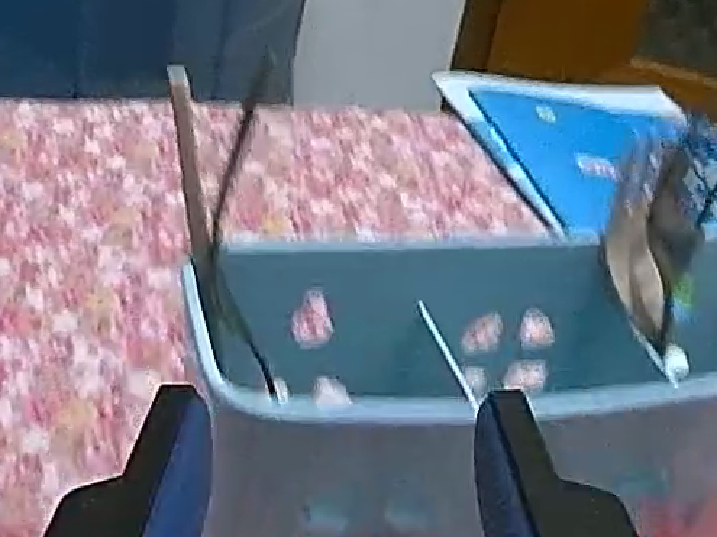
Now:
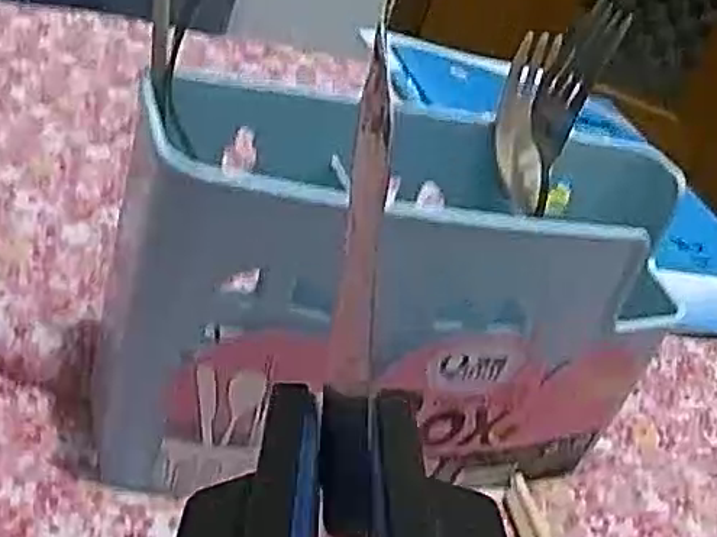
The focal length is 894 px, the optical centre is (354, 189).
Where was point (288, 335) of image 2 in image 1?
out of view
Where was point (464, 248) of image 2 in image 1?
[589, 433]
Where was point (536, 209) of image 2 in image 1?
[660, 326]
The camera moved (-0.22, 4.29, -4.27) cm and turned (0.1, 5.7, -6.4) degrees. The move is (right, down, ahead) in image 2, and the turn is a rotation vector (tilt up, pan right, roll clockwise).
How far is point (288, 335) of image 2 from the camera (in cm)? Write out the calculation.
Match in image 1: out of view, so can't triangulate
Depth ≈ 23.6 cm
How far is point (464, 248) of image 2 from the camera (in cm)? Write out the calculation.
Match in image 1: (589, 433)
Lens distortion: too large to triangulate
Depth ≈ 23.3 cm
